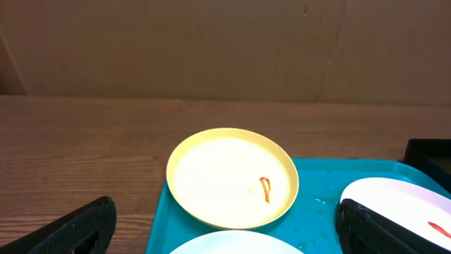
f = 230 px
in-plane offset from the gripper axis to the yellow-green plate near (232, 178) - 1.0 cm to the right and 14.6 cm down
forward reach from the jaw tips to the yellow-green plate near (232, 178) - 20.2 cm
